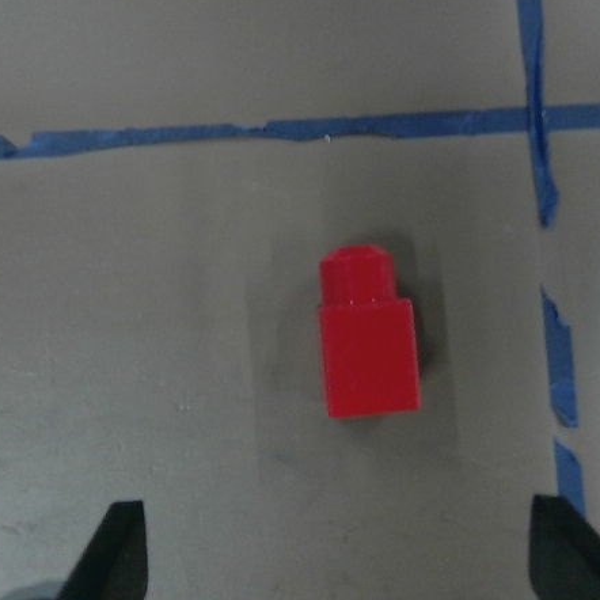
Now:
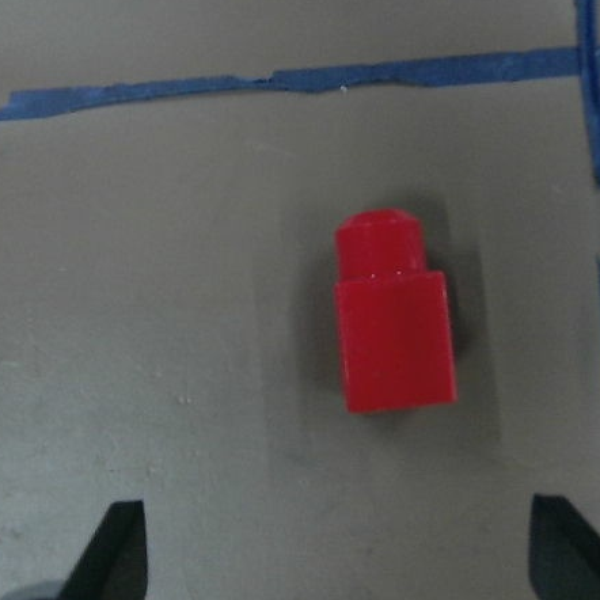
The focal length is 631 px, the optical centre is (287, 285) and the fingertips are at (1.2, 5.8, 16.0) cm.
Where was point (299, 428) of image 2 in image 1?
[284, 431]
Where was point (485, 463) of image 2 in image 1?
[444, 462]
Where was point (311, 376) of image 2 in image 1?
[296, 387]
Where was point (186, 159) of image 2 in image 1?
[189, 196]
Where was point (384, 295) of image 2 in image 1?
[361, 319]
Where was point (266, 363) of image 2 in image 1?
[257, 375]
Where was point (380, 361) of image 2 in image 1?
[357, 374]
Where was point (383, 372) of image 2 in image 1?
[359, 383]
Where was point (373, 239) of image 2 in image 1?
[352, 271]
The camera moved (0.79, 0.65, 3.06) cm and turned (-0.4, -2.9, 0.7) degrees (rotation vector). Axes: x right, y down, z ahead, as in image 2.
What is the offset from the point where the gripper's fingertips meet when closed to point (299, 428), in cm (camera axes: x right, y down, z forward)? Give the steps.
Match in image 1: (284, 431)
Lens distortion: small
With the camera's turn undone = (284, 431) rotated by (0.4, 2.9, -0.7) degrees = (318, 426)
Disparity in x = 318 - 299 = 19 px
Pixels from centre = 318 - 287 = 31 px
Depth = (focal length * move right - pixels from centre * move ahead) / disparity = (631 * 0.79 - 31 * 3.06) / 19 = (498.49 - 94.86) / 19 = 403.63 / 19 = 21.2 cm
Right of the camera = (x - centre x) * depth / focal length = (299 - 287) * 21.2 / 631 = 0.4 cm
Down from the camera = (y - centre y) * depth / focal length = (428 - 285) * 21.2 / 631 = 4.8 cm
From the fingertips = (right, down, depth) - fingertips = (0.4, 4.8, 21.2) - (1.2, 5.8, 16.0) = (-0.8, -1.0, 5.2) cm
Between the fingers? no
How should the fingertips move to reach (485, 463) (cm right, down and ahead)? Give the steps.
Match in image 1: (444, 462)
Lens distortion: small
With the camera's turn undone = (444, 462) rotated by (0.4, 2.9, -0.7) degrees = (480, 458)
Disparity in x = 480 - 485 = -5 px, too small to triangulate
Depth by eye ≈ 20.6 cm
Right of the camera = (x - centre x) * depth / focal length = (485 - 287) * 20.6 / 631 = 6.5 cm
Down from the camera = (y - centre y) * depth / focal length = (463 - 285) * 20.6 / 631 = 5.8 cm
From the fingertips = (right, down, depth) - fingertips = (6.5, 5.8, 20.6) - (1.2, 5.8, 16.0) = (5.3, 0.0, 4.6) cm
Between the fingers? no
